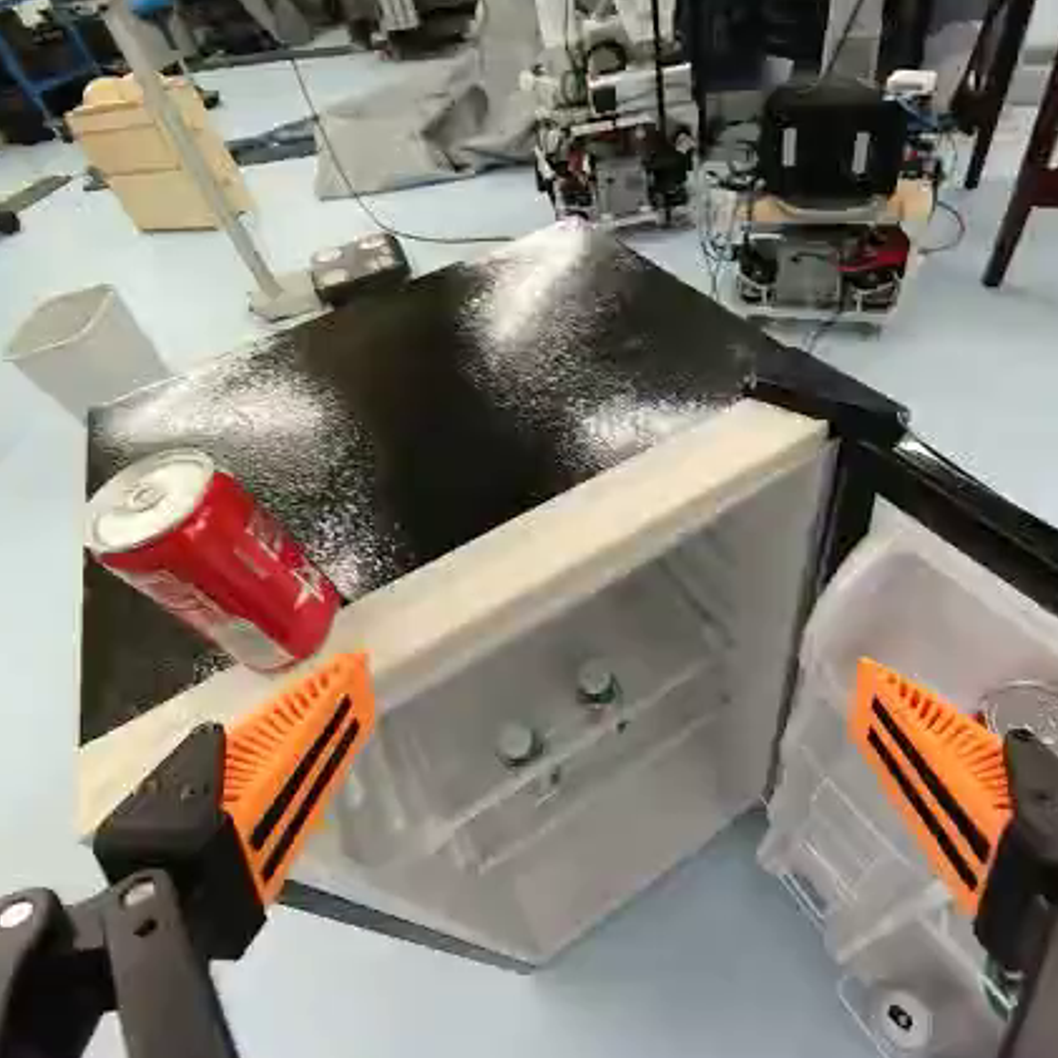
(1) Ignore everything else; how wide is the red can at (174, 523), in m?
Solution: The red can at (174, 523) has a width of 0.056 m.
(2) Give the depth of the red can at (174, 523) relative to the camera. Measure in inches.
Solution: In this image, the depth of the red can at (174, 523) is roughly 9.0 in.
